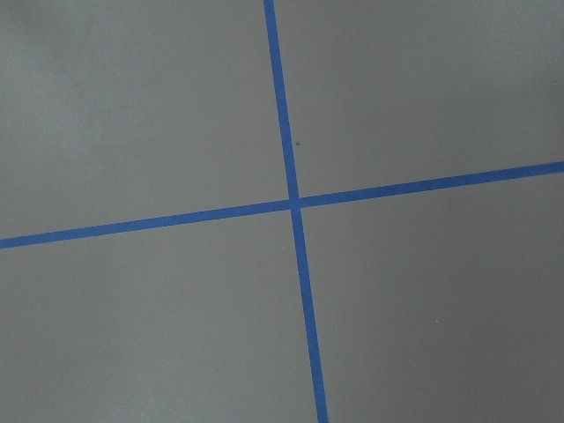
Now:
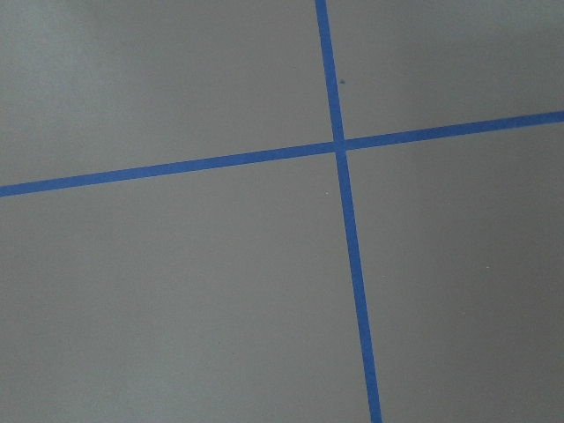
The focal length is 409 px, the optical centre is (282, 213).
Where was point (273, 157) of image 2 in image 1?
[233, 214]
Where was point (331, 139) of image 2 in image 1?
[287, 197]
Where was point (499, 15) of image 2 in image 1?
[446, 78]
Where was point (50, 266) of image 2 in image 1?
[33, 313]
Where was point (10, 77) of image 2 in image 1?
[2, 141]
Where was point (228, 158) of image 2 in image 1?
[192, 214]
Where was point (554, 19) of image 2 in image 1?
[501, 81]
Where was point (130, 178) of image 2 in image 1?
[104, 233]
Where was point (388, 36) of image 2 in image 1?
[340, 100]
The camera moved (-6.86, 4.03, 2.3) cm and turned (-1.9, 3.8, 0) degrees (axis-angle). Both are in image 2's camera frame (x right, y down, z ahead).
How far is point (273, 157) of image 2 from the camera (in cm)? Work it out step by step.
In image 1: (233, 214)
Lens distortion: small
Without the rotation = (233, 214) rotated by (1.9, -3.8, 0) degrees = (205, 200)
Parallax in x = 205 − 273 = -68 px
Pixels from centre = 205 − 282 = -77 px
Depth = (focal length × move right − pixels from centre × move ahead) ÷ parallax = (409 × (-6.86) − (-77) × 2.3) ÷ (-68) = (-2805.74 − (-177.1)) ÷ (-68) = -2628.64 ÷ (-68) = 38.7 cm
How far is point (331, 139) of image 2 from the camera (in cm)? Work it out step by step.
In image 1: (287, 197)
Lens distortion: small
Without the rotation = (287, 197) rotated by (1.9, -3.8, 0) degrees = (260, 183)
Parallax in x = 260 − 331 = -71 px
Pixels from centre = 260 − 282 = -22 px
Depth = (focal length × move right − pixels from centre × move ahead) ÷ parallax = (409 × (-6.86) − (-22) × 2.3) ÷ (-71) = (-2805.74 − (-50.6)) ÷ (-71) = -2755.14 ÷ (-71) = 38.8 cm
